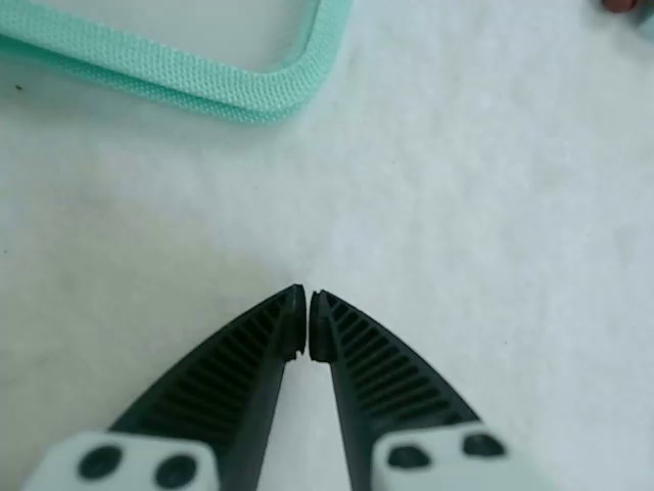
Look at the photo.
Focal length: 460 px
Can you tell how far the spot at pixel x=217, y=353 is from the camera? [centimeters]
10.5 centimeters
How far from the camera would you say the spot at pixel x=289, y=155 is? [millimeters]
172 millimeters
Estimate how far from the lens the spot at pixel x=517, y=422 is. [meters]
0.194 meters
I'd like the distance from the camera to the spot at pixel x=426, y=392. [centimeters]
9.4 centimeters
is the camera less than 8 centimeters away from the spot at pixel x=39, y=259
no
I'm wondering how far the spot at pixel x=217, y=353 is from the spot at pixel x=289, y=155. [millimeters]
89 millimeters
